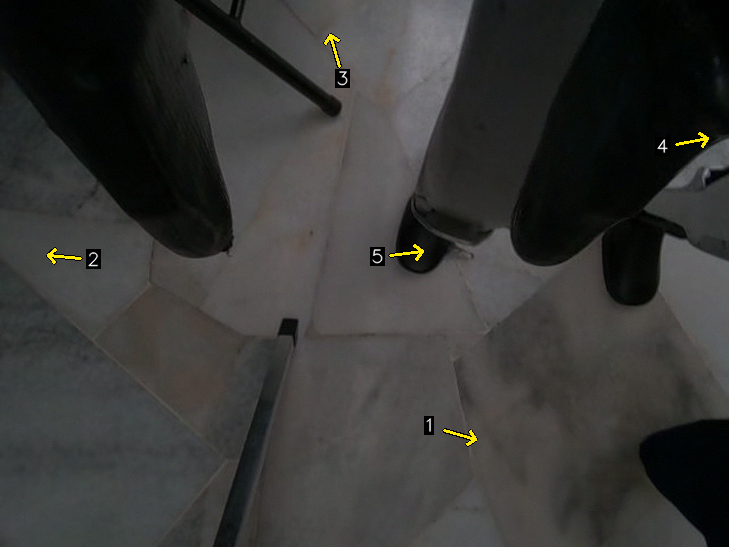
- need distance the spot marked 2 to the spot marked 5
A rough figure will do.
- 0.52 metres
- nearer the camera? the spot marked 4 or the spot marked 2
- The spot marked 4
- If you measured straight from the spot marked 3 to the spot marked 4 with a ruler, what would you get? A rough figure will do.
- 0.67 metres
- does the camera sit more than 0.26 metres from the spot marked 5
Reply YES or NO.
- YES
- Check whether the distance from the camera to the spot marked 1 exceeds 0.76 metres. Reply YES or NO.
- NO
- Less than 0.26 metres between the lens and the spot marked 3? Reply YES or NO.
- NO
